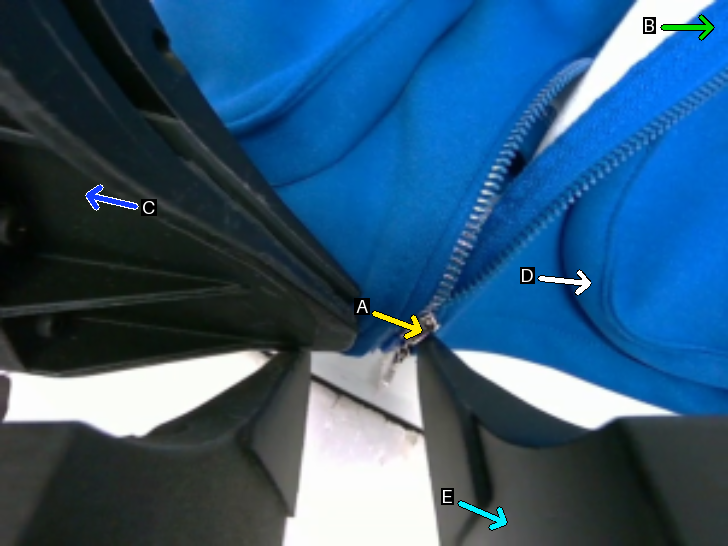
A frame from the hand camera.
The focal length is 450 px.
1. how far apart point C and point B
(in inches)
6.0
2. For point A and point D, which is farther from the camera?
point D
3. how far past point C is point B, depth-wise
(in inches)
1.1
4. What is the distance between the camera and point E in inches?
2.4
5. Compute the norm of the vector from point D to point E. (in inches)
4.5
